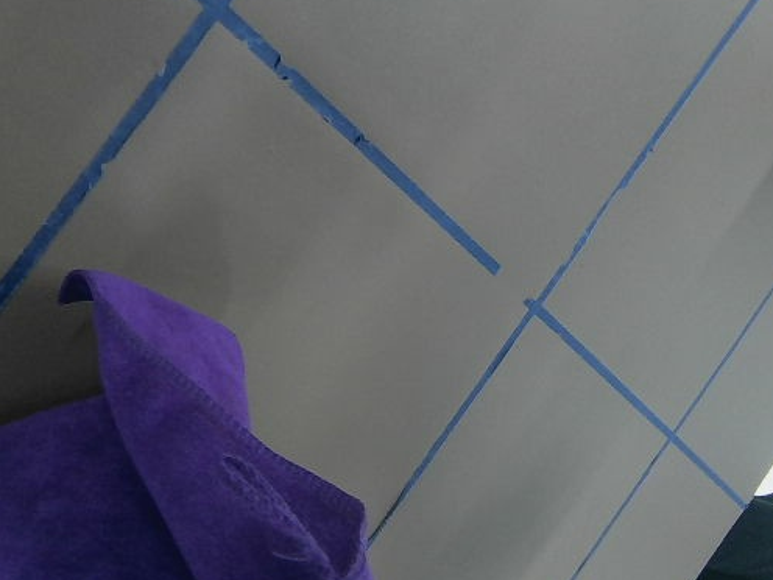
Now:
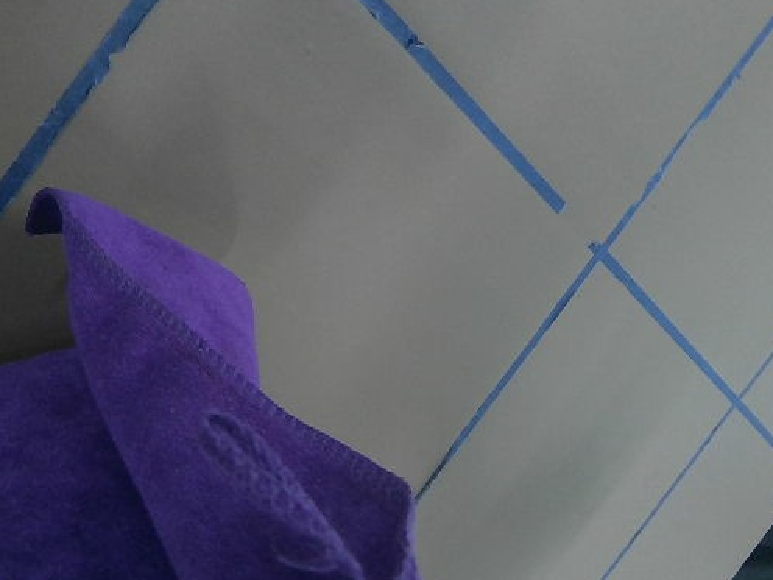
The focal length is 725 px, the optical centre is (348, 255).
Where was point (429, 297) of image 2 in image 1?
[381, 353]
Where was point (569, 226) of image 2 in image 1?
[505, 286]
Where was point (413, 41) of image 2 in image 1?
[361, 138]
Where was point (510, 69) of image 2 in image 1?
[446, 156]
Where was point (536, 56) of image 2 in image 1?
[469, 144]
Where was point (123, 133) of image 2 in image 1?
[113, 227]
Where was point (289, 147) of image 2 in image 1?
[254, 231]
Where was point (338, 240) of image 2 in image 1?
[299, 307]
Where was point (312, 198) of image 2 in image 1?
[275, 273]
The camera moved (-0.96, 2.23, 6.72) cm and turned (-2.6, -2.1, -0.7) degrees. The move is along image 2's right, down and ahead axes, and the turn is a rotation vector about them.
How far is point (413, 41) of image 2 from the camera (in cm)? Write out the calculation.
Same point in image 1: (361, 138)
Lens distortion: small
With the camera's turn undone = (361, 138) rotated by (2.6, 2.1, 0.7) degrees = (389, 104)
Parallax in y = 104 - 41 = 63 px
Pixels from centre = 104 - 255 = -151 px
Depth = (focal length × move down - pixels from centre × move ahead) / parallax = (725 × 2.23 - (-151) × 6.72) / 63 = (1616.75 - (-1014.72)) / 63 = 2631.47 / 63 = 41.8 cm
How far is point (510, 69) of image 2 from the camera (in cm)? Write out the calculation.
Same point in image 1: (446, 156)
Lens distortion: small
With the camera's turn undone = (446, 156) rotated by (2.6, 2.1, 0.7) degrees = (475, 123)
Parallax in y = 123 - 69 = 54 px
Pixels from centre = 123 - 255 = -132 px
Depth = (focal length × move down - pixels from centre × move ahead) / parallax = (725 × 2.23 - (-132) × 6.72) / 54 = (1616.75 - (-887.04)) / 54 = 2503.79 / 54 = 46.4 cm
